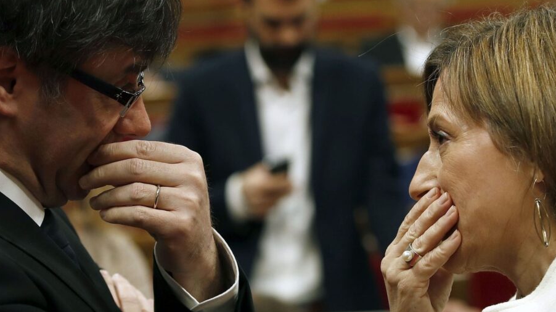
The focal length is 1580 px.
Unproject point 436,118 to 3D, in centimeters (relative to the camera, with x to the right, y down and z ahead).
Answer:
(33, -8, 328)

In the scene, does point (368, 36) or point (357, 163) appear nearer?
point (357, 163)

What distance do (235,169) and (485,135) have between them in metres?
4.17

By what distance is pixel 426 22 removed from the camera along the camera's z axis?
40.0 ft

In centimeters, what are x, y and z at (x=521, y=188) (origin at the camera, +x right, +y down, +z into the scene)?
(46, 6, 300)

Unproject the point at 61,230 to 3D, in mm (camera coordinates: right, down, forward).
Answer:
(-473, 163, 3449)

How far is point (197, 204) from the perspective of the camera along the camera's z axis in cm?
319

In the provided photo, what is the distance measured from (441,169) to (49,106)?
83 centimetres

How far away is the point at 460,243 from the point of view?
10.4 feet

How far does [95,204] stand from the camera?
3156mm

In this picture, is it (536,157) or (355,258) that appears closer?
(536,157)

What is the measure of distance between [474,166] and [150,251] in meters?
4.56

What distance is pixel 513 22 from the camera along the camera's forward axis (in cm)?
323

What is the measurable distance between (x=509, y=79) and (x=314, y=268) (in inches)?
166

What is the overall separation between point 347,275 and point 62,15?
426 cm

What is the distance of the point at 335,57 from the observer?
760 centimetres

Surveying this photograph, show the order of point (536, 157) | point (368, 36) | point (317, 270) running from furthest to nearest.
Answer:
point (368, 36)
point (317, 270)
point (536, 157)

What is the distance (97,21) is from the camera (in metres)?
2.95

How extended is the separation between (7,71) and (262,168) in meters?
3.79

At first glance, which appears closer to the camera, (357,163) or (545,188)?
(545,188)

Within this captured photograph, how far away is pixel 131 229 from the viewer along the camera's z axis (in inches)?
331

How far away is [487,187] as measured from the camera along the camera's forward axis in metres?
3.06

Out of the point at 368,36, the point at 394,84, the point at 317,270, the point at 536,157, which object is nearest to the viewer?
the point at 536,157
